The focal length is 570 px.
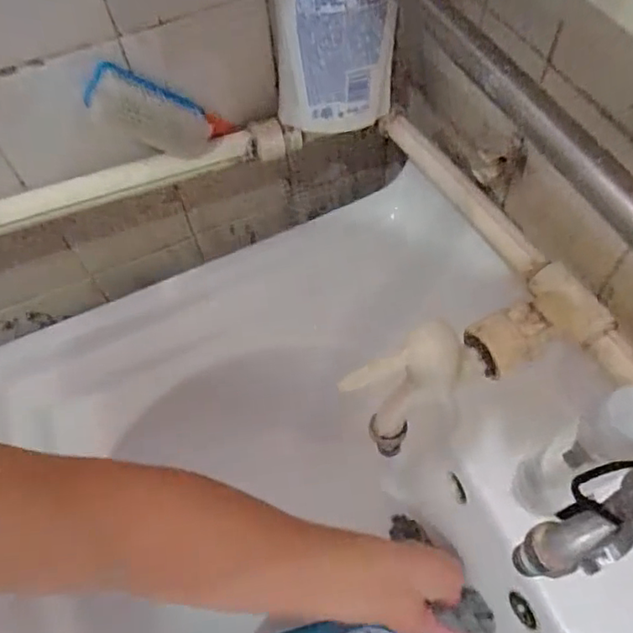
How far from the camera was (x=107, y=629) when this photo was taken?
1.316 feet

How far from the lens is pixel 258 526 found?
0.363 m

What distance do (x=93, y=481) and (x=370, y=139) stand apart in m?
0.428

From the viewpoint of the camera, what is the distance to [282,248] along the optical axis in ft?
1.664

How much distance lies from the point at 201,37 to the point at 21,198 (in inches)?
7.09

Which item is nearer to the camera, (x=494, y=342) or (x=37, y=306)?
(x=494, y=342)

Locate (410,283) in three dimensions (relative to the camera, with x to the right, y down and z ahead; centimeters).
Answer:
(8.4, -3.0, 50.5)

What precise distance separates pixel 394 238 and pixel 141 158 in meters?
0.223

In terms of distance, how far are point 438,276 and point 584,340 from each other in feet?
0.548

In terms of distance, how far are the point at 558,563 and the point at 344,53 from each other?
34.9cm

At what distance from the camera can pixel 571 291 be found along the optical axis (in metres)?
0.358

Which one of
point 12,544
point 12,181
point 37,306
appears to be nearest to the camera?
point 12,544

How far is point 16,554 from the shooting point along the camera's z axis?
28.4 centimetres

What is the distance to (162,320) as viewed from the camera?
495mm

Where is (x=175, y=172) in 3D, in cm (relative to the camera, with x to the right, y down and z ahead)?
(-11.2, -11.4, 44.7)

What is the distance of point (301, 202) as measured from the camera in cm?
61.7

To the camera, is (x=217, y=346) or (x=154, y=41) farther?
(x=217, y=346)

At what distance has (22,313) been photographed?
1.842ft

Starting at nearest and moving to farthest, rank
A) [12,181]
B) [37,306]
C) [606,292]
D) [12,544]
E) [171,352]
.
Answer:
[12,544], [606,292], [12,181], [171,352], [37,306]

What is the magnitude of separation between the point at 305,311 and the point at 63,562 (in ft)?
0.914

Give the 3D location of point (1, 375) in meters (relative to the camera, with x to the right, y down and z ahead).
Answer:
(-0.263, 0.049, 0.472)

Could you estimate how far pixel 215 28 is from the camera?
1.307 feet

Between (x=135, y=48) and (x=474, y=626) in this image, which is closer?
(x=135, y=48)
